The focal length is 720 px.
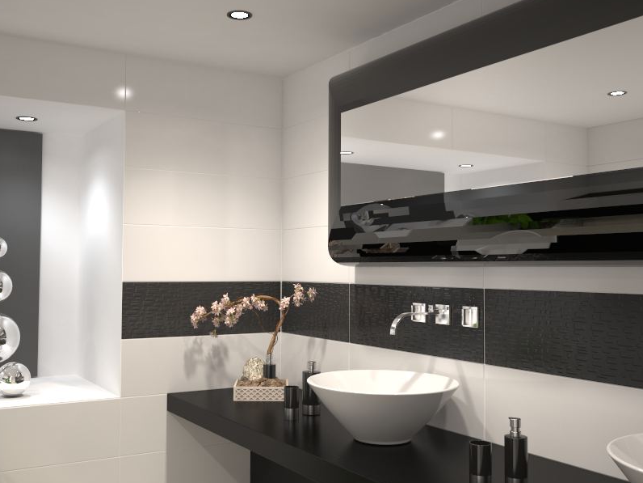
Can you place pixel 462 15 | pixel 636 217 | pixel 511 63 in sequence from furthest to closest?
pixel 462 15 > pixel 511 63 > pixel 636 217

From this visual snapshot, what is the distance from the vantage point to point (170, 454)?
11.7 feet

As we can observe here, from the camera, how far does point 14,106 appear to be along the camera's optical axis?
3385 mm

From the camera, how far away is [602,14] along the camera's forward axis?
200 centimetres

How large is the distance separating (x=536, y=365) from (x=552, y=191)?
0.67 m

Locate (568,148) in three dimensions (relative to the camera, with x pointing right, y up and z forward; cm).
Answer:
(70, 26, 207)

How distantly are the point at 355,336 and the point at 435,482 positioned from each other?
1.26 metres

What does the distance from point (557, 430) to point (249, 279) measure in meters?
1.89

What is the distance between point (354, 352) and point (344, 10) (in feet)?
5.00

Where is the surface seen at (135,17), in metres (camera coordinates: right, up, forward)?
(-0.79, 0.95, 2.99)

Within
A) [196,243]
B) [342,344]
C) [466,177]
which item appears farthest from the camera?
[196,243]

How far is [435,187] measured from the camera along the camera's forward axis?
2530mm

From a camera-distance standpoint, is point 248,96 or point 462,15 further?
point 248,96

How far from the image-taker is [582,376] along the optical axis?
7.61 ft

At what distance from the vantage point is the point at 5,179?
393cm

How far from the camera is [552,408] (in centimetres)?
241

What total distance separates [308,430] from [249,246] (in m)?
1.30

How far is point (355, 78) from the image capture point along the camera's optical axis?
3.00 m

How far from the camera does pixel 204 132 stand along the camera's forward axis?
12.2 feet

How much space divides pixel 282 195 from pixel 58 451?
1728 mm

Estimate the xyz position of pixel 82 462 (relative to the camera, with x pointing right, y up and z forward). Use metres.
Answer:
(-1.12, -1.04, 3.32)

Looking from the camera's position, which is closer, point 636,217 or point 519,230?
point 636,217

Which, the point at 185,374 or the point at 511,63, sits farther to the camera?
the point at 185,374
